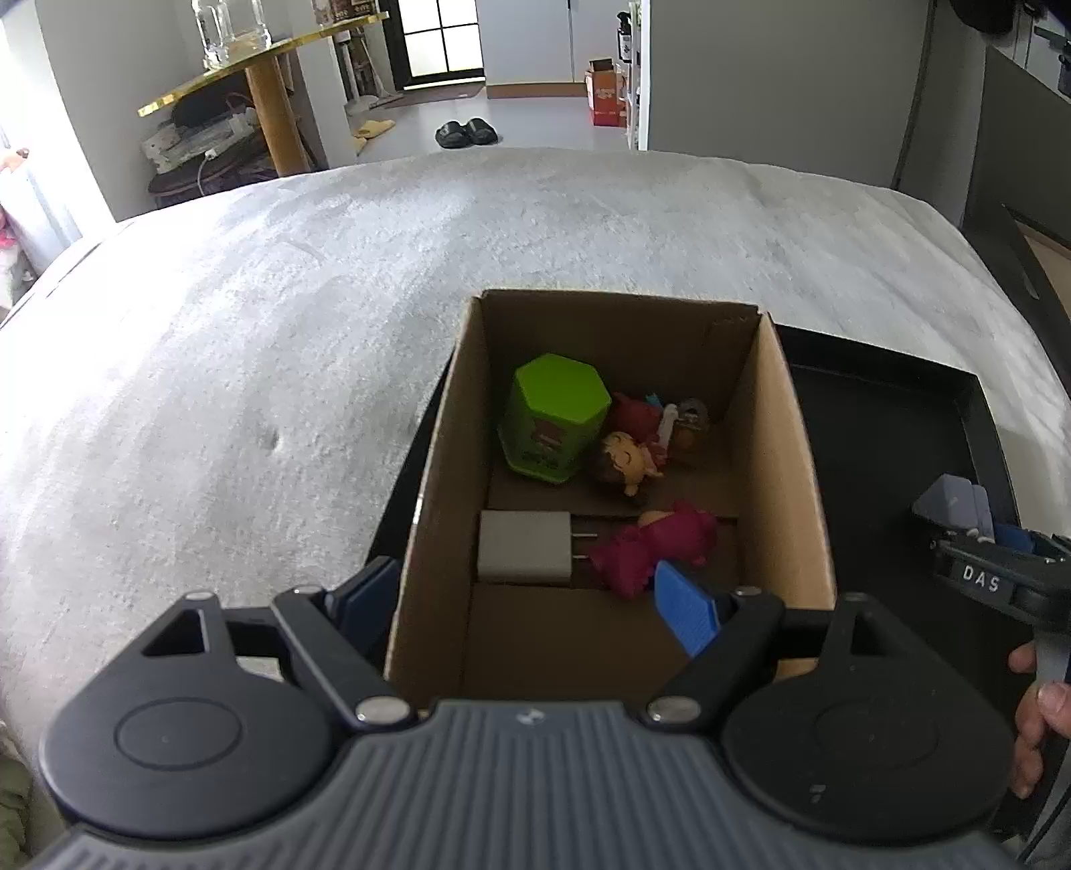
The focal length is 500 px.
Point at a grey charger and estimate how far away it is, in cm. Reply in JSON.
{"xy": [526, 546], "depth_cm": 24.0}
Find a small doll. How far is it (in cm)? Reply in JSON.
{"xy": [623, 459], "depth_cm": 24.9}
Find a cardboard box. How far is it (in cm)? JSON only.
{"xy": [784, 469], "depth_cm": 19.5}
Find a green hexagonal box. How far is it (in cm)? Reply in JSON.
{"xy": [553, 425], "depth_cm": 24.3}
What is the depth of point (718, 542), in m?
0.250
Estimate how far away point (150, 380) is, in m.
0.397
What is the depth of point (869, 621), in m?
0.077
